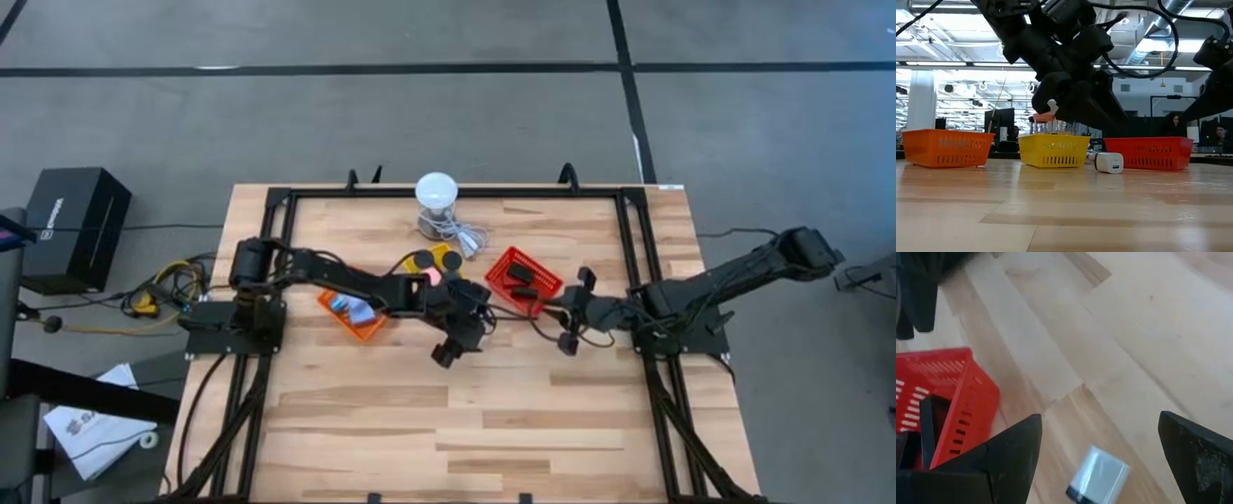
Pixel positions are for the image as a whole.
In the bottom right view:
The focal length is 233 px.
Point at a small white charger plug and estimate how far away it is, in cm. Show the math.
Pixel: (1098, 475)
Edge pixels: (1078, 470), (1119, 494)
Apparent size = √((1119 − 1078)² + (494 − 470)²) = 48 px
Physical size ≈ 2.8 cm
Distance from the camera = focal length × physical size ÷ apparent size = 233 × 2.8 ÷ 48 = 13.6 cm
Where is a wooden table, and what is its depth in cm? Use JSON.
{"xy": [1195, 338], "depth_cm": 17.9}
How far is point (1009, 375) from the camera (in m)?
0.227
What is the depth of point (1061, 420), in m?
0.190
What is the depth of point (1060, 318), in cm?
23.3
